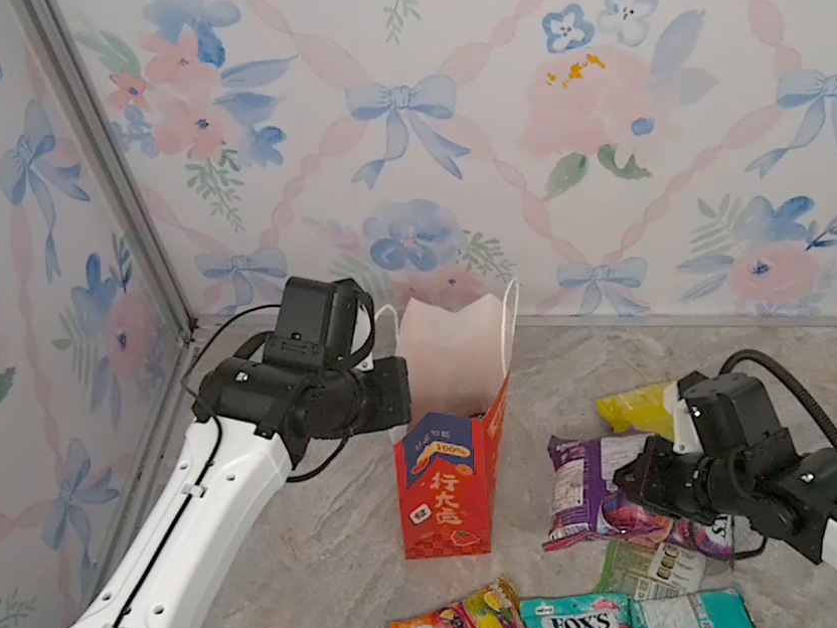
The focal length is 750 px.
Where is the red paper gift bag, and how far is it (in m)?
(449, 452), 0.820 m
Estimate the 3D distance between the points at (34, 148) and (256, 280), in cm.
37.0
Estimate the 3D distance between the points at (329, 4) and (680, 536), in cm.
77.5
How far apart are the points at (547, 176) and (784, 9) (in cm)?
35.5
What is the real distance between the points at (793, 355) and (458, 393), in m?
0.561
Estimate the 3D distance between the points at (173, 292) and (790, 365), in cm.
98.5
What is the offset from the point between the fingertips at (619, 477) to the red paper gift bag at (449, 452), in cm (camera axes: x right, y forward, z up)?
-18.7, -0.8, 2.8
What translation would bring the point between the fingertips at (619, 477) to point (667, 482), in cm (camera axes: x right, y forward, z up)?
3.0, -10.5, 0.6
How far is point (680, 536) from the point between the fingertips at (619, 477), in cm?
18.0
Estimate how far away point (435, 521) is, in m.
0.913
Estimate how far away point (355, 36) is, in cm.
92.7
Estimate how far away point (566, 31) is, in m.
0.918
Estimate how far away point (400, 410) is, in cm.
70.0
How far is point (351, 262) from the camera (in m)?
1.179
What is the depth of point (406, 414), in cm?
70.1
